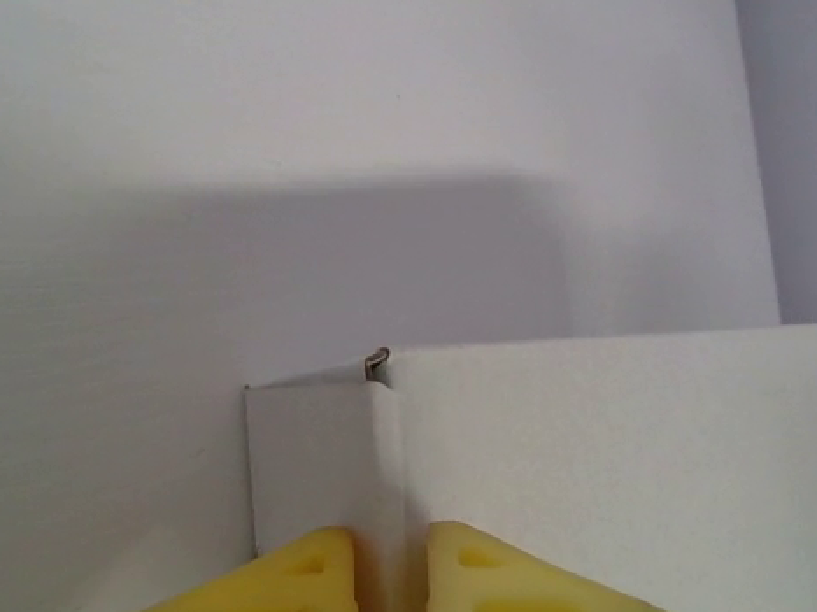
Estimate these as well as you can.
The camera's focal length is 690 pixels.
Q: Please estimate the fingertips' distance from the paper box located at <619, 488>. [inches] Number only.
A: 1.6
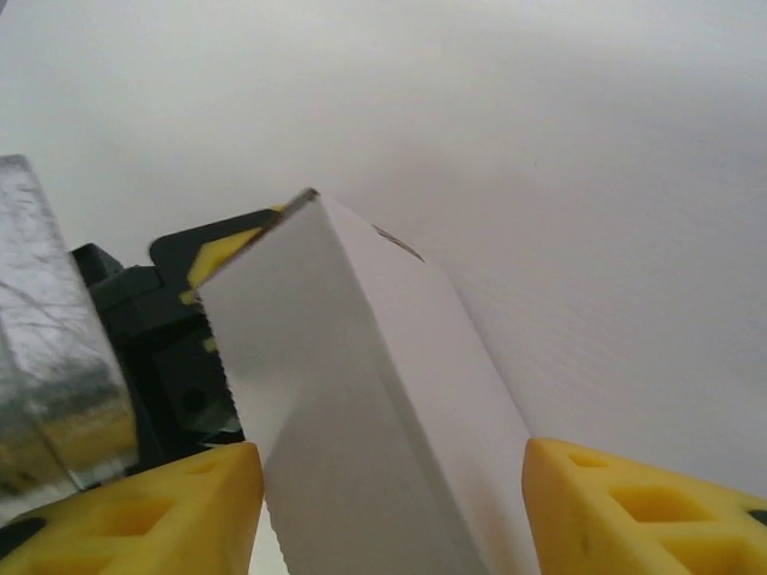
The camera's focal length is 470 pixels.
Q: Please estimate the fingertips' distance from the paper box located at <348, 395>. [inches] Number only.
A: 0.7
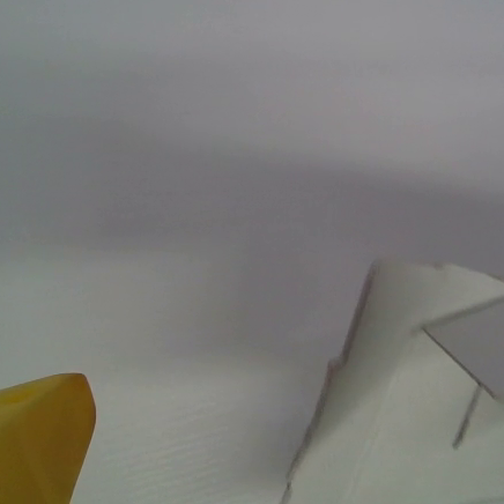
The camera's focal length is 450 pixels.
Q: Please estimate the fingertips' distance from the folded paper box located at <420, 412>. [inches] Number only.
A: 6.8
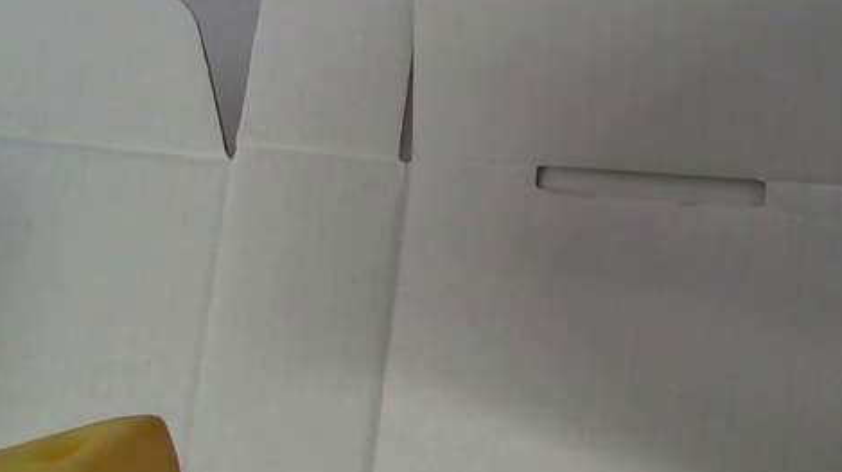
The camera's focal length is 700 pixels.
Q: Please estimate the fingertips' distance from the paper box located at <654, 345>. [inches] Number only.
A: 1.1
